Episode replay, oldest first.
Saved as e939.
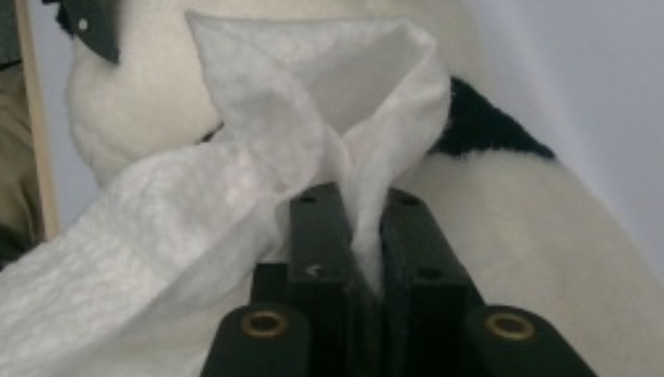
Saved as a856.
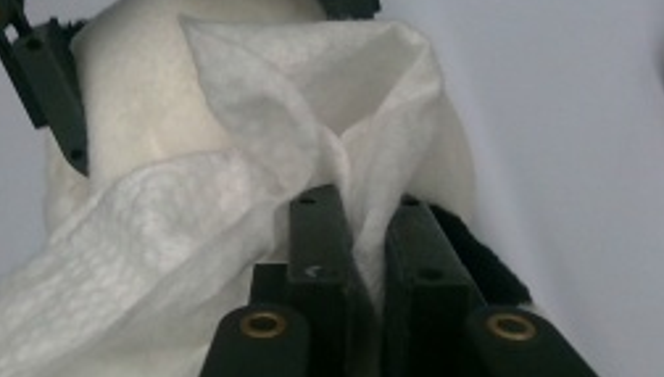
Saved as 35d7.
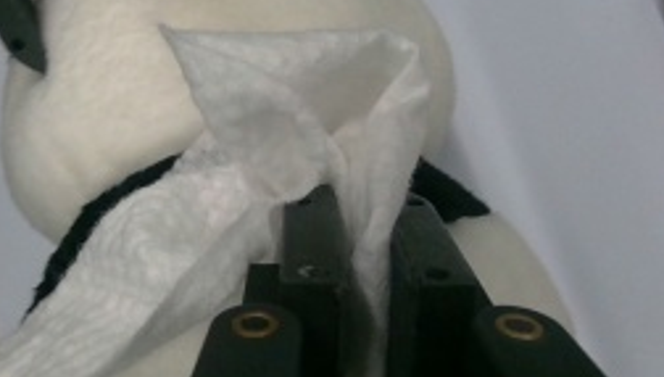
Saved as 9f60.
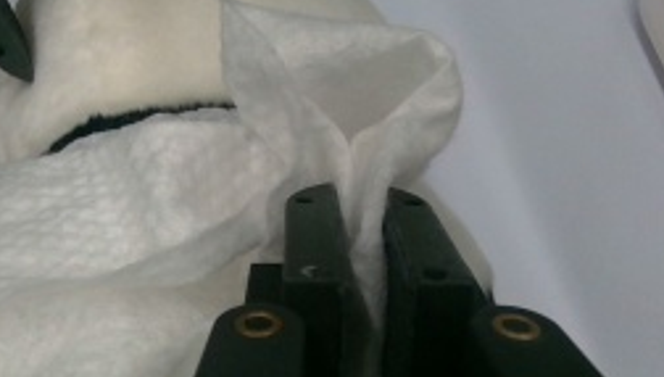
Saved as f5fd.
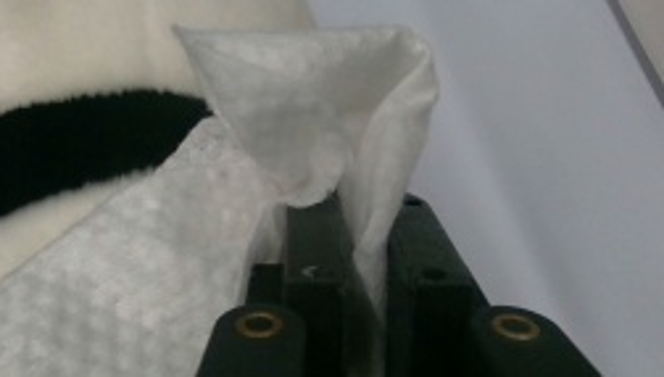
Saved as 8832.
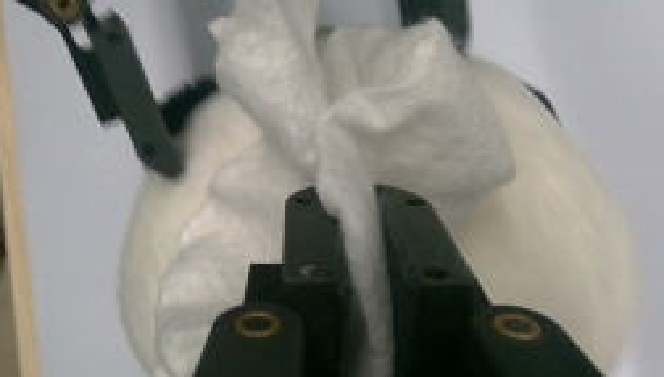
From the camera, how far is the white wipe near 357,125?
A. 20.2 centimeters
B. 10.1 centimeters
B
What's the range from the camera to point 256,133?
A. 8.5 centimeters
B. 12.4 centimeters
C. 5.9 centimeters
B
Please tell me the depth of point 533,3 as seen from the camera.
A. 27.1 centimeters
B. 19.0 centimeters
A
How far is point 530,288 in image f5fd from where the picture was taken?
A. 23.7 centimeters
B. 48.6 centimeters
A
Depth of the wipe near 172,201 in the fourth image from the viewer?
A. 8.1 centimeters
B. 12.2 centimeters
B
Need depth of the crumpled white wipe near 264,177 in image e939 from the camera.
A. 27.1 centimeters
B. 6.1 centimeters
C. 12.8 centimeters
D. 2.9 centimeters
C
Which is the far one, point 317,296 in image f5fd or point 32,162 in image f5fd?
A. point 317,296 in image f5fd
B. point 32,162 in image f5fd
B
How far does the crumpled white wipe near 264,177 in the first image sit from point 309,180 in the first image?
1.3 centimeters.
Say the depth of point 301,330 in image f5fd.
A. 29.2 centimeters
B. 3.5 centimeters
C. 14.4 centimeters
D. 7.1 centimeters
D
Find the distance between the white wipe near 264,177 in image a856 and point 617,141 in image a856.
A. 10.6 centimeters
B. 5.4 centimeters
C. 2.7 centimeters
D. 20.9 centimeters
D
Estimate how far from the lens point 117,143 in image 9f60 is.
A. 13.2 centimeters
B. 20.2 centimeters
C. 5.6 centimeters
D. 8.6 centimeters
A
